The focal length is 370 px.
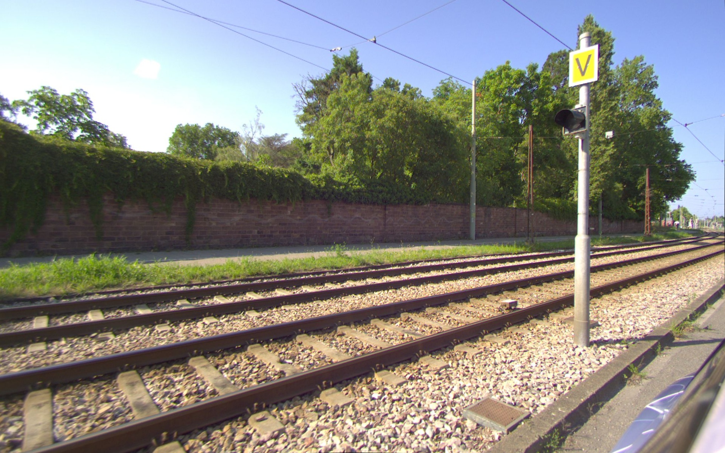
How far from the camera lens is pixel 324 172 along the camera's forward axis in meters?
17.8

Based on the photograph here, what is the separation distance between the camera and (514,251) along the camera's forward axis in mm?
17765

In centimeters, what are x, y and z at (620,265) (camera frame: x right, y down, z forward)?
(934, 148, 1330)

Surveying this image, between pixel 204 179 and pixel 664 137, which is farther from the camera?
pixel 664 137

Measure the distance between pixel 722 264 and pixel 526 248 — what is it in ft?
22.9

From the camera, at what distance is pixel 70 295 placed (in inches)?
266

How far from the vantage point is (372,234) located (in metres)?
19.7

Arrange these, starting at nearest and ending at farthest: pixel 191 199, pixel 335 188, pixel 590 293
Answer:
1. pixel 590 293
2. pixel 191 199
3. pixel 335 188

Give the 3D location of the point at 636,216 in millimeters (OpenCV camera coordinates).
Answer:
(38244, -743, 51375)

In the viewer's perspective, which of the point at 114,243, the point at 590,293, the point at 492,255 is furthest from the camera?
the point at 492,255

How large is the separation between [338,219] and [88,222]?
9939 millimetres

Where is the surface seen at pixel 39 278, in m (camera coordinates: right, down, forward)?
(-5.82, 0.98, 6.85)

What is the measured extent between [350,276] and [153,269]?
453 centimetres

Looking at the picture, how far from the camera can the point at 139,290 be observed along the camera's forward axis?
742 centimetres

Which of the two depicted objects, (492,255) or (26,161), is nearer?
(26,161)

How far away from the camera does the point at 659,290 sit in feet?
26.6

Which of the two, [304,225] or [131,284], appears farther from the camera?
[304,225]

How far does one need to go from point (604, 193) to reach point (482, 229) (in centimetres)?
2473

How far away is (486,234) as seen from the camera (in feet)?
88.7

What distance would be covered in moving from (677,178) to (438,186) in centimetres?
5887

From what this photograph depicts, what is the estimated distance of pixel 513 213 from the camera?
2956 centimetres

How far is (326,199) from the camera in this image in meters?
17.5

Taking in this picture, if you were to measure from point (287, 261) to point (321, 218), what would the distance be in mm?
7042
